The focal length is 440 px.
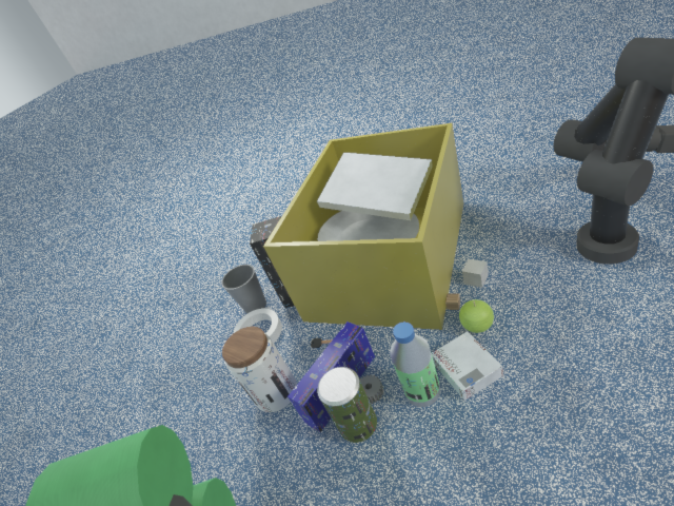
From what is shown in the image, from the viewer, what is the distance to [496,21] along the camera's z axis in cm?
206.8

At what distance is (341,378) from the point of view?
66.0cm

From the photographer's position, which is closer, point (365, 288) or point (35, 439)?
point (365, 288)

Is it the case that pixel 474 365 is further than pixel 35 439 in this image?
No

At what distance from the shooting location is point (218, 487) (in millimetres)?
499

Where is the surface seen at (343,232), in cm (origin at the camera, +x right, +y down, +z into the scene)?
(1.5, -4.5, 95.9)

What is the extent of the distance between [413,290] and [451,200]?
10.34 inches

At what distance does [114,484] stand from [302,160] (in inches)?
51.12

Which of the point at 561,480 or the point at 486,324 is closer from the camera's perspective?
the point at 561,480

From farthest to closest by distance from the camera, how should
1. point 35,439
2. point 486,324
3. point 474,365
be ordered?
point 35,439 > point 486,324 > point 474,365

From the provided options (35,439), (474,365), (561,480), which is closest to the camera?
(561,480)

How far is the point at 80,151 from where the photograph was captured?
8.309 feet

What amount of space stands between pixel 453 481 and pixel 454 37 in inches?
79.70

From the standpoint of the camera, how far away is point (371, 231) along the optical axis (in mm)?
942

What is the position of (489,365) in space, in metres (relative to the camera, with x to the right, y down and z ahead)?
(0.248, 0.182, 0.709)

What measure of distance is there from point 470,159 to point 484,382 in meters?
0.73

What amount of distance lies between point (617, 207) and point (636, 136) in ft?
0.40

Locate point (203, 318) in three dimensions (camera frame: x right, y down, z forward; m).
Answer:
(-0.323, 0.160, 1.058)

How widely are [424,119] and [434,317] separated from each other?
0.92m

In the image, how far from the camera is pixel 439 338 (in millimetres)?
811

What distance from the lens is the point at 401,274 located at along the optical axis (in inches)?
29.74

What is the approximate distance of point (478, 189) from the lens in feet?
3.68

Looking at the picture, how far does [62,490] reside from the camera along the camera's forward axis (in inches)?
14.85
